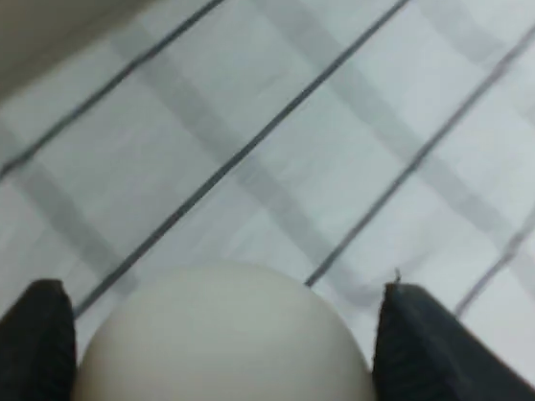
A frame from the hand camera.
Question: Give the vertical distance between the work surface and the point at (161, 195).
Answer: ~0.0 cm

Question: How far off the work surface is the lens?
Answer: ~20.8 cm

